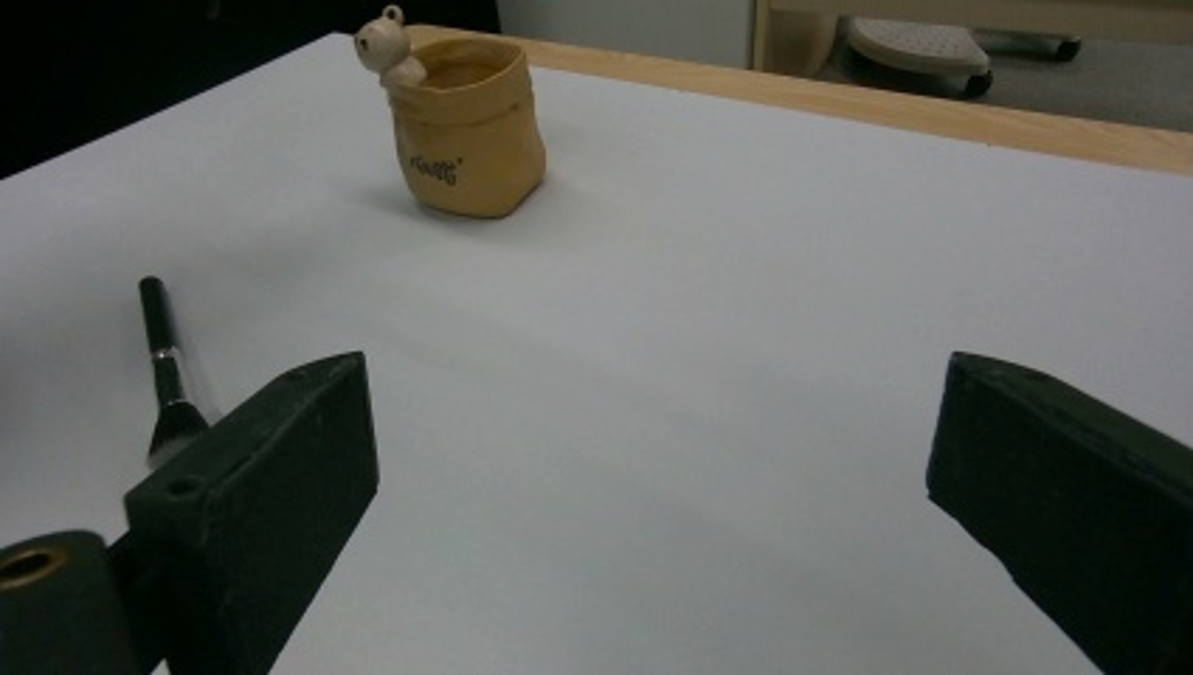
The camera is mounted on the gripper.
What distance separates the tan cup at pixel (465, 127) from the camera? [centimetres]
That's 30.8 cm.
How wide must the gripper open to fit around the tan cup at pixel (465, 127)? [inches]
Just about 2.9 in.
